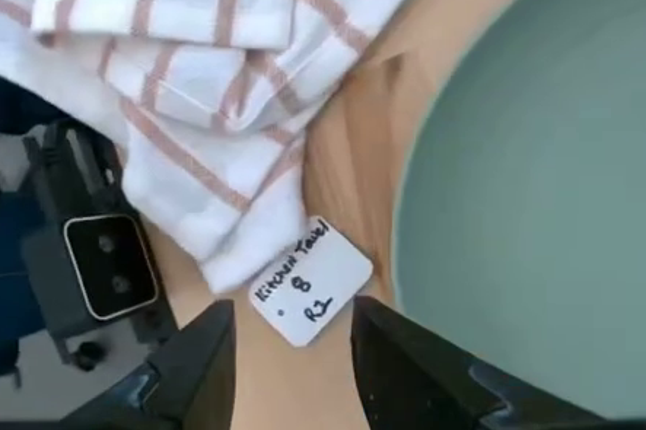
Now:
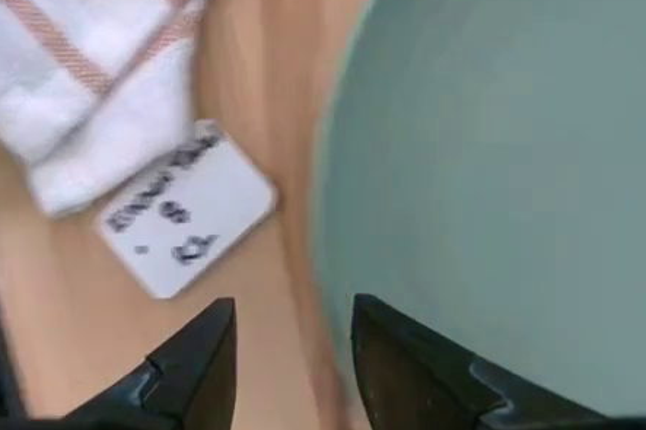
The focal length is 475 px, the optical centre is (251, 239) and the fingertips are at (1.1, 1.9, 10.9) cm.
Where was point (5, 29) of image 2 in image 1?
[178, 178]
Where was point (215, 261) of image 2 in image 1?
[334, 317]
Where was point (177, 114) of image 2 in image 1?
[295, 215]
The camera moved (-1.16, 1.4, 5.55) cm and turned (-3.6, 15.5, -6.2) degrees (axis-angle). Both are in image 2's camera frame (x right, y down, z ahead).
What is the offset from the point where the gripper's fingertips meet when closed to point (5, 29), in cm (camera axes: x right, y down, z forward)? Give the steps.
Match in image 1: (178, 178)
Lens distortion: small
Without the rotation = (178, 178) rotated by (3.6, -15.5, 6.2) degrees = (45, 125)
Parallax in y = 125 − 29 = 96 px
Pixels from centre = 125 − 239 = -114 px
Depth = (focal length × move down − pixels from centre × move ahead) ÷ parallax = (475 × 1.4 − (-114) × 5.55) ÷ 96 = (665 − (-632.7)) ÷ 96 = 1297.7 ÷ 96 = 13.5 cm
Right of the camera = (x − centre x) × depth ÷ focal length = (5 − 251) × 13.5 ÷ 475 = -7.0 cm
Down from the camera = (y − centre y) × depth ÷ focal length = (29 − 239) × 13.5 ÷ 475 = -6.0 cm
From the fingertips = (right, down, depth) − fingertips = (-7.0, -6.0, 13.5) − (1.1, 1.9, 10.9) = (-8.1, -7.9, 2.6) cm
Between the fingers? no
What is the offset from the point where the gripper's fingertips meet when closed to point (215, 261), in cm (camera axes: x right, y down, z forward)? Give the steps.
Match in image 1: (334, 317)
Lens distortion: small
Without the rotation = (334, 317) rotated by (3.6, -15.5, 6.2) degrees = (197, 287)
Parallax in y = 287 − 261 = 26 px
Pixels from centre = 287 − 239 = 48 px
Depth = (focal length × move down − pixels from centre × move ahead) ÷ parallax = (475 × 1.4 − 48 × 5.55) ÷ 26 = (665 − 266.4) ÷ 26 = 398.6 ÷ 26 = 15.3 cm
Right of the camera = (x − centre x) × depth ÷ focal length = (215 − 251) × 15.3 ÷ 475 = -1.2 cm
Down from the camera = (y − centre y) × depth ÷ focal length = (261 − 239) × 15.3 ÷ 475 = 0.7 cm
From the fingertips = (right, down, depth) − fingertips = (-1.2, 0.7, 15.3) − (1.1, 1.9, 10.9) = (-2.3, -1.2, 4.4) cm
Between the fingers? no
